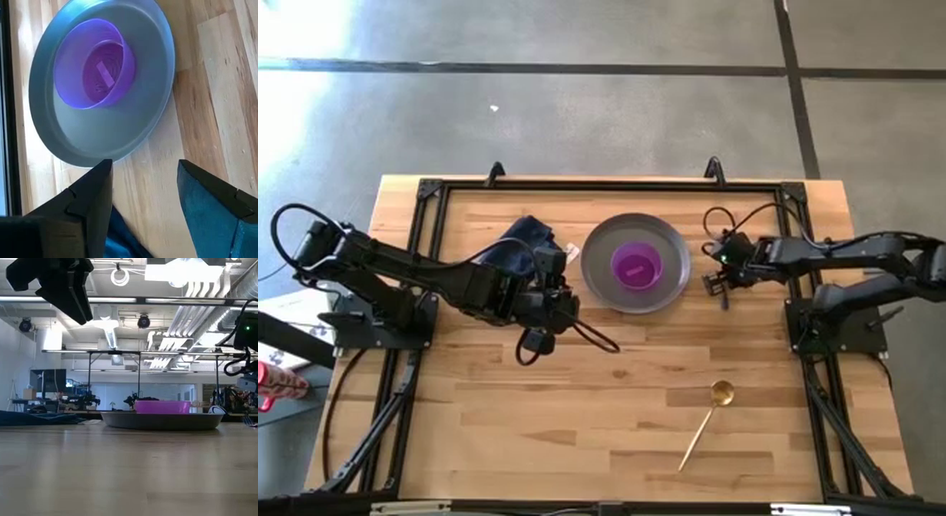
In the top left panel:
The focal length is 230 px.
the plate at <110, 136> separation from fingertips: 8.9 inches
